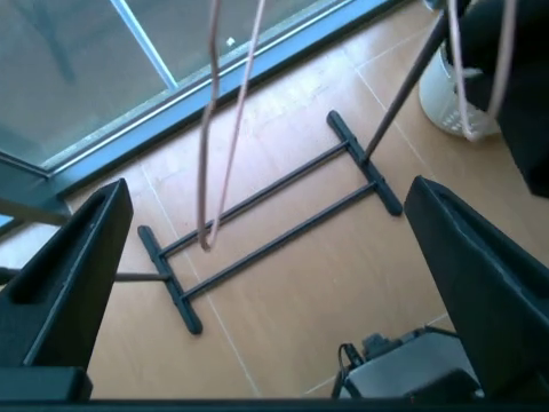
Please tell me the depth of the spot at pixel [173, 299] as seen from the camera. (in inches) about 46.0 in
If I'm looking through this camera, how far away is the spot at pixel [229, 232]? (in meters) about 1.217 m
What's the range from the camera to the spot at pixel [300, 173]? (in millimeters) about 1237 mm
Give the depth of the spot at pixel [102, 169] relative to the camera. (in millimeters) about 1250 mm
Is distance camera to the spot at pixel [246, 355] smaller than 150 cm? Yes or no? yes
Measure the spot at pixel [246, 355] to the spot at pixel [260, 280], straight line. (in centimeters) about 23.0 cm
